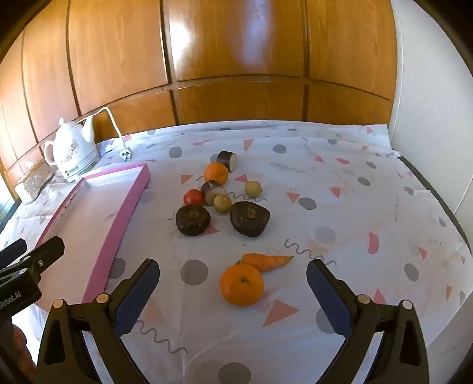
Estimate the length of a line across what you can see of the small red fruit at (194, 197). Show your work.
Physical size ≈ 2.7 cm
Opposite edges: (183, 197), (202, 197)
Size in pixels = 202 - 183 = 19 px
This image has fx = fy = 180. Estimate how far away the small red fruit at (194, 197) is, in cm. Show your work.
Depth = focal length · physical size / size in pixels = 180 · 2.7 / 19 = 25.6 cm
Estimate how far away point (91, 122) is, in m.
0.372
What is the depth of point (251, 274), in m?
0.147
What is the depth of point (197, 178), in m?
0.322
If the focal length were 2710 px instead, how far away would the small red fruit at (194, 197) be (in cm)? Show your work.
Depth = focal length · physical size / size in pixels = 2710 · 2.7 / 19 = 385.1 cm
